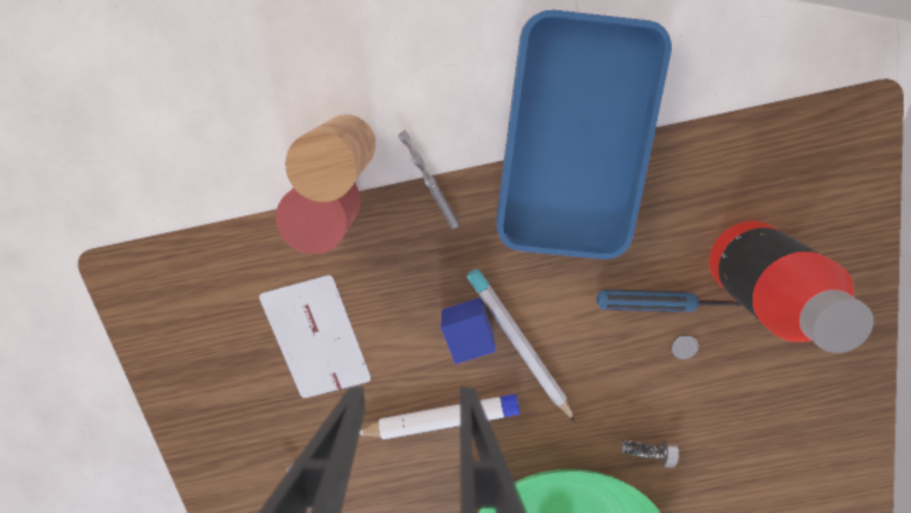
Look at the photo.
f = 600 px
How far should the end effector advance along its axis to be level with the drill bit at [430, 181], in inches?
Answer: 10.5 in or so.
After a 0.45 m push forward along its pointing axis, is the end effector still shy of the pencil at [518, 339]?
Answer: No
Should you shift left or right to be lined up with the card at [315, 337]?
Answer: My answer: left.
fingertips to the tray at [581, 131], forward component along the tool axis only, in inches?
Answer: 10.6 in ahead.
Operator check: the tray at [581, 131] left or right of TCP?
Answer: right
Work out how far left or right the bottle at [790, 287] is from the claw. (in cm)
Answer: My estimate is 19.0 cm right.
